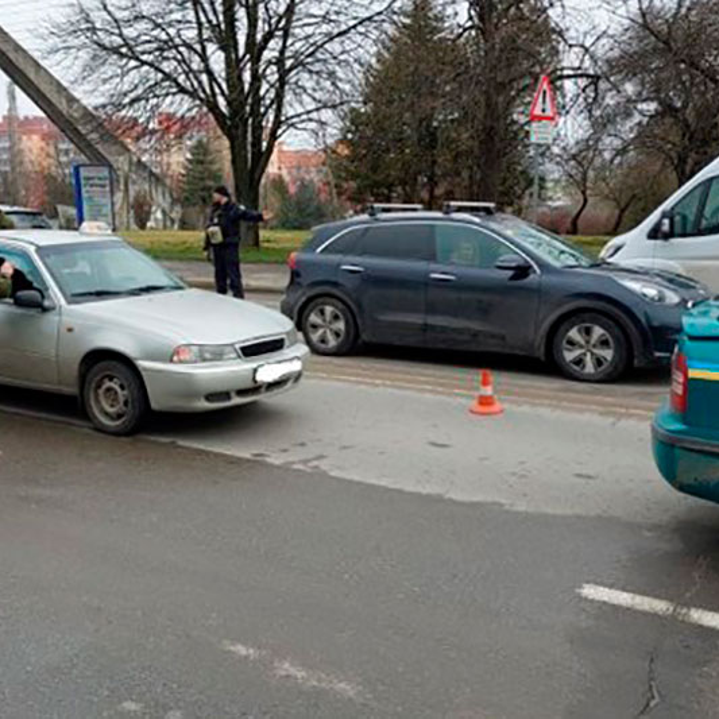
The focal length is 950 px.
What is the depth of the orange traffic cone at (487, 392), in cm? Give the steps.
Opposite edges: (485, 368), (485, 416)
True size ≈ 38.7 cm
Size in pixels = 416 - 368 = 48 px
Distance = focal length × true size / size in pixels = 950 × 38.7 / 48 = 765.9 cm
